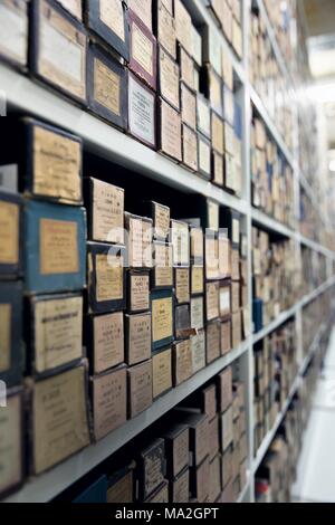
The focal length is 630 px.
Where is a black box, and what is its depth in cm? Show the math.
Pixel: (106, 87)
Edges: (95, 45), (122, 129)
Apparent size = √((122 − 95)² + (129 − 45)²) = 88 px
True size ≈ 7.6 cm
Depth = focal length × true size ÷ apparent size = 630 × 7.6 ÷ 88 = 54.4 cm
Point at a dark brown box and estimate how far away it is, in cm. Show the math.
Pixel: (142, 50)
Edges: (133, 11), (154, 89)
Apparent size = √((154 − 133)² + (89 − 11)²) = 81 px
True size ≈ 7.9 cm
Depth = focal length × true size ÷ apparent size = 630 × 7.9 ÷ 81 = 61.4 cm
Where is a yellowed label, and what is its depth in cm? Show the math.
Pixel: (59, 418)
Edges: (46, 469), (70, 370)
Apparent size = √((70 − 46)² + (469 − 370)²) = 102 px
True size ≈ 7.6 cm
Depth = focal length × true size ÷ apparent size = 630 × 7.6 ÷ 102 = 46.9 cm
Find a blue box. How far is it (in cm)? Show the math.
Pixel: (54, 248)
Edges: (54, 204), (55, 290)
Apparent size = √((55 − 54)² + (290 − 204)²) = 86 px
True size ≈ 6.4 cm
Depth = focal length × true size ÷ apparent size = 630 × 6.4 ÷ 86 = 46.9 cm
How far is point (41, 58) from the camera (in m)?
0.46
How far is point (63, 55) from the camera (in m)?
0.48
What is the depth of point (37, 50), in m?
0.45
